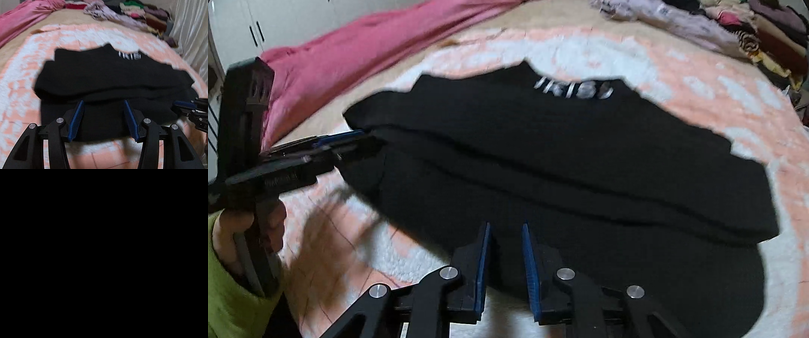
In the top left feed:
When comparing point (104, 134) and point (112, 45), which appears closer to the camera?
point (104, 134)

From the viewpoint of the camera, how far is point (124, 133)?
132 mm

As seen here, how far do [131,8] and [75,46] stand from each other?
1631 mm

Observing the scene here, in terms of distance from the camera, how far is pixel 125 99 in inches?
6.41

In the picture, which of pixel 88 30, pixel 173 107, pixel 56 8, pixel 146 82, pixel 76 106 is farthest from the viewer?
pixel 56 8

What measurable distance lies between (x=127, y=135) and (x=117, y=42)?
36.2cm

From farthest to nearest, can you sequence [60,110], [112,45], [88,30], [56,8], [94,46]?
[56,8]
[88,30]
[112,45]
[94,46]
[60,110]

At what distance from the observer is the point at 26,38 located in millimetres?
282

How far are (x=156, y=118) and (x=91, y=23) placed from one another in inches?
25.53

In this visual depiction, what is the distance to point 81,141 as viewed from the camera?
11.9cm

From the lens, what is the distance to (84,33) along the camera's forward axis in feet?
1.286

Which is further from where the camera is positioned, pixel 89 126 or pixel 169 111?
pixel 169 111

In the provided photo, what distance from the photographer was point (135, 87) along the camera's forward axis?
184 millimetres

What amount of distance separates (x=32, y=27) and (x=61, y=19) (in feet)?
0.817

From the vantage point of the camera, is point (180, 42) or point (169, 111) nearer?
point (169, 111)

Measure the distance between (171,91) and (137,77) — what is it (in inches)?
4.08

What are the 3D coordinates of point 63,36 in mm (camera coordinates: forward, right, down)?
(331, -164, -190)

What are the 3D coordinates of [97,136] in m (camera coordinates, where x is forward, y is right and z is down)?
(0.121, -0.009, 0.073)

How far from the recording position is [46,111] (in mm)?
129

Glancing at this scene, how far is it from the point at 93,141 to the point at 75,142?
0.027 meters

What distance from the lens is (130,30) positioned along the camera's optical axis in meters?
0.663

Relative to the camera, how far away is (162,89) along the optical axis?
0.201 meters

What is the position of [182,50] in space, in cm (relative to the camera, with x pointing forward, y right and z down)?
(121.2, 137.6, -57.4)
